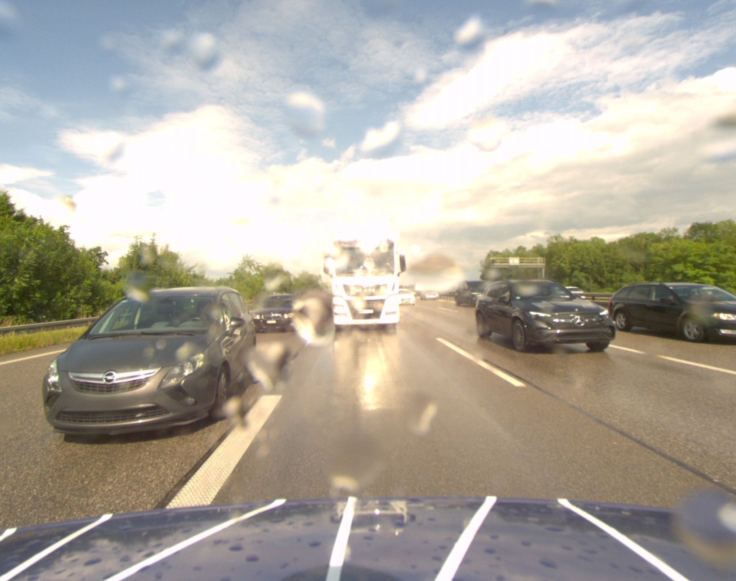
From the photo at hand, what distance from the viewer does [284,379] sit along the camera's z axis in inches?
299

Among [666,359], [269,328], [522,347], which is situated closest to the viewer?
[666,359]

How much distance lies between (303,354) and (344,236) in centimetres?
694

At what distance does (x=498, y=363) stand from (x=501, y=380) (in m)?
1.52

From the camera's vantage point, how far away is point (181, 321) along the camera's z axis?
26.0 ft

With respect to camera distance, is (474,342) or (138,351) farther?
(474,342)

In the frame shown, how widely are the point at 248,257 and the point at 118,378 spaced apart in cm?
7474

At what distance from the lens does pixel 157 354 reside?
14.9ft

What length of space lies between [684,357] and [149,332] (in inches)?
411

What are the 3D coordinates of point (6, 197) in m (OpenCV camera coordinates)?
(-21.01, -5.37, 23.04)

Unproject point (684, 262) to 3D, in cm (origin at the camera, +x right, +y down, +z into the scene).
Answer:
(4075, -357, 5446)

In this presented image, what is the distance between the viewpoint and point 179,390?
4.19 metres

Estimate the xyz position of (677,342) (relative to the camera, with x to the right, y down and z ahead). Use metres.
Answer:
(7.65, 1.28, 10.44)

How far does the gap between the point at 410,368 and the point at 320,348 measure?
367 centimetres

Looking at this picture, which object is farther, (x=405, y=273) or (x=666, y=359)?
(x=405, y=273)

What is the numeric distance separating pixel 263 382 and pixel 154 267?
2467 cm

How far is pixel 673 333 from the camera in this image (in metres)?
10.6

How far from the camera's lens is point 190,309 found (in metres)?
5.57

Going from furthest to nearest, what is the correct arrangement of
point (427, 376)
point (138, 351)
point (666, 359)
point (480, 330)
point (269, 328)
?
1. point (269, 328)
2. point (480, 330)
3. point (666, 359)
4. point (427, 376)
5. point (138, 351)

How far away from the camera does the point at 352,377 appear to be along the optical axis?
25.6 ft

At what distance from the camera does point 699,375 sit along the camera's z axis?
7.13 meters

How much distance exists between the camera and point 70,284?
2007cm

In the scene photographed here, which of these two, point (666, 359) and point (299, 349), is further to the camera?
point (299, 349)
